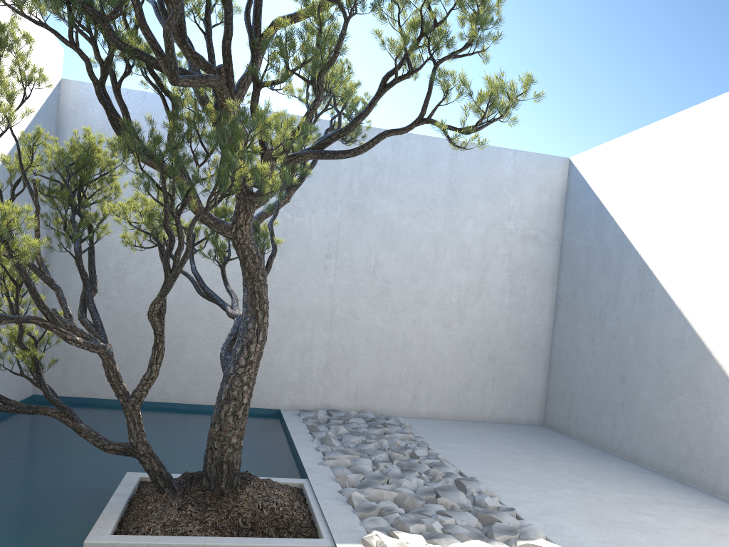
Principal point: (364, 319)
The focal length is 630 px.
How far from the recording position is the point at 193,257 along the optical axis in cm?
347

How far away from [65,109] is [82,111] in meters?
0.14

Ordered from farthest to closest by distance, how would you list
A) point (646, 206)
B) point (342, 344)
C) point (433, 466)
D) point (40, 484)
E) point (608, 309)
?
1. point (342, 344)
2. point (608, 309)
3. point (646, 206)
4. point (433, 466)
5. point (40, 484)

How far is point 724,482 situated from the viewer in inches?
162

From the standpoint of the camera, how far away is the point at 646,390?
195 inches

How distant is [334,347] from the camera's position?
6.01m

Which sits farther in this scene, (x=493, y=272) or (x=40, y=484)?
(x=493, y=272)

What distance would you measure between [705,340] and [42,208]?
207 inches

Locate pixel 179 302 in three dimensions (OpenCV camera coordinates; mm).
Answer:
(-1675, -153, 5710)

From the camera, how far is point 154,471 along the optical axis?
9.42 feet

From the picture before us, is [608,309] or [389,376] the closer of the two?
[608,309]

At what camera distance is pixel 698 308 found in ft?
14.7

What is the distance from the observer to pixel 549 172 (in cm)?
640

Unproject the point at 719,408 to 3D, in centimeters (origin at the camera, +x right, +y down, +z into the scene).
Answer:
(237, 60, 420)

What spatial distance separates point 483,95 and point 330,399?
14.1 ft

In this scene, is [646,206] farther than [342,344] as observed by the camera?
No

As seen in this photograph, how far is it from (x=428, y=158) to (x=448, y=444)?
280 centimetres

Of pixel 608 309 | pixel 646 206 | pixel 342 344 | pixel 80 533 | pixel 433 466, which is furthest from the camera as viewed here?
pixel 342 344

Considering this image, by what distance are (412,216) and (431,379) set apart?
1610mm

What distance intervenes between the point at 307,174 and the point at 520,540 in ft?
6.93

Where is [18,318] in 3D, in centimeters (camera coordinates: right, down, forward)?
(-132, 0, 240)

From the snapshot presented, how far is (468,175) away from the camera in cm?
623

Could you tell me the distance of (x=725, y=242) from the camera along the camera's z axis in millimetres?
4285
